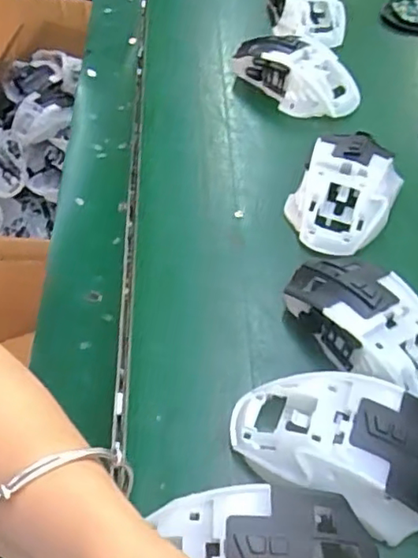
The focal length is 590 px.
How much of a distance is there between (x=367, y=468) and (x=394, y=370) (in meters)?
0.06

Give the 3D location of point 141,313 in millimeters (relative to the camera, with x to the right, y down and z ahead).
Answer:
(-42, 22, 368)

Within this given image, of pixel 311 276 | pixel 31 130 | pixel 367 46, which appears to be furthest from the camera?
pixel 31 130

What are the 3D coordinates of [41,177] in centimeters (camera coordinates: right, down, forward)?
(-26.7, -16.0, 95.0)

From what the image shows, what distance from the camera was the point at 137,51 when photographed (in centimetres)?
55.2

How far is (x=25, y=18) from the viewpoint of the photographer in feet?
3.21

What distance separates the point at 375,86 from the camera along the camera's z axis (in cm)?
51.9

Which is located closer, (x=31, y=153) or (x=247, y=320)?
(x=247, y=320)

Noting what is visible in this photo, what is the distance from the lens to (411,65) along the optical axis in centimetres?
53.1

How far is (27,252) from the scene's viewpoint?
33.91 inches

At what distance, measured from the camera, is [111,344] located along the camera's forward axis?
34.2cm

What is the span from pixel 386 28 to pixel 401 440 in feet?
1.46

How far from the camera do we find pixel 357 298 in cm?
32.1

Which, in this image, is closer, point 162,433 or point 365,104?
point 162,433

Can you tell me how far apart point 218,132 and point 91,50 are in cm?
17.1

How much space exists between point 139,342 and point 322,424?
12.5 centimetres

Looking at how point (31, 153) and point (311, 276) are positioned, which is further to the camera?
point (31, 153)

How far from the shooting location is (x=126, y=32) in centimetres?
57.7

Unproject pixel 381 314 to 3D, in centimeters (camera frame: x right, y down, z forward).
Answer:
(9.2, 1.9, 31.1)

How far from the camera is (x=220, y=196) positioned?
0.42m

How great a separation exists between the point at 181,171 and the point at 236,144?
5.1 centimetres

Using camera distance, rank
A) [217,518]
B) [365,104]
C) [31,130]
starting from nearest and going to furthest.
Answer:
[217,518] → [365,104] → [31,130]

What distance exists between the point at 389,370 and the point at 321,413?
1.90 inches
